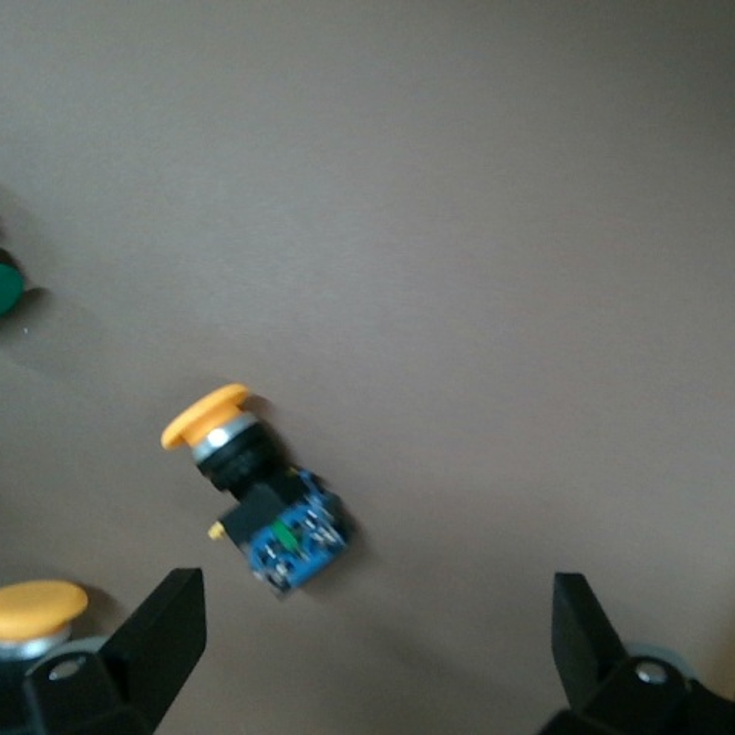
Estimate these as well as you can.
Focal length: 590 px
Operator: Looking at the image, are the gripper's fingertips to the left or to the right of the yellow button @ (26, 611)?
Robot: right
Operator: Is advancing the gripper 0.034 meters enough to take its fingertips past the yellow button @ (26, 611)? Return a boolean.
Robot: false
